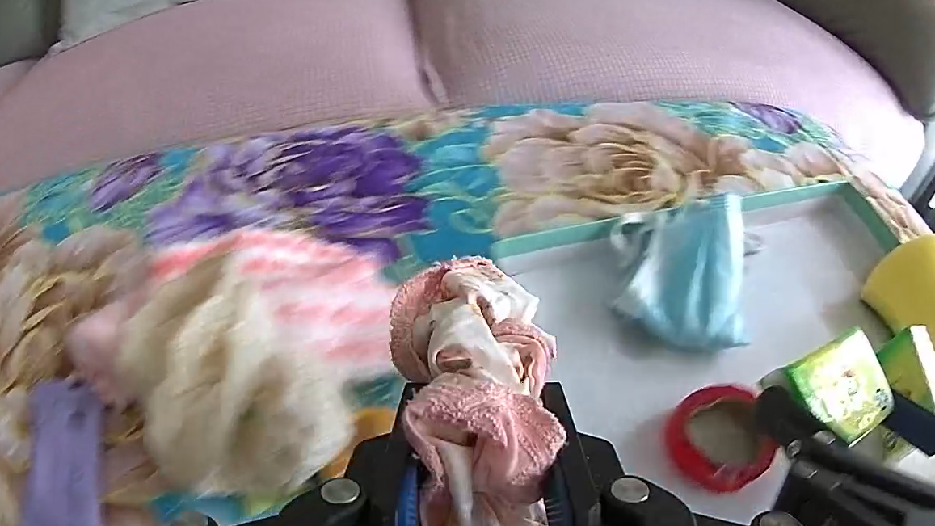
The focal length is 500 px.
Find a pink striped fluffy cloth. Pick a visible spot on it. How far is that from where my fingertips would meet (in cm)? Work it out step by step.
Where the fingertips would meet: at (476, 401), depth ≈ 13.1 cm
Pink striped fluffy cloth: at (463, 334), depth ≈ 11.0 cm
Ahead = object depth - fingertip depth = 11.0 - 13.1 = -2.1 cm
Right of the fingertips ≈ -0.3 cm
Down from the fingertips ≈ -2.1 cm
Distance = sqrt(ahead^2 + right^2 + down^2) = sqrt((-2.1)^2 + (-0.3)^2 + (-2.1)^2) = 3.0 cm
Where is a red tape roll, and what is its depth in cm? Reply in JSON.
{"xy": [719, 476], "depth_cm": 19.0}
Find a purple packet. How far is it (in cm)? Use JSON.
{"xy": [73, 431], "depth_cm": 18.5}
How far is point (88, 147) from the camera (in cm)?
37.2
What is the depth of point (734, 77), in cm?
47.7
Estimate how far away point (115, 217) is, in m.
0.305
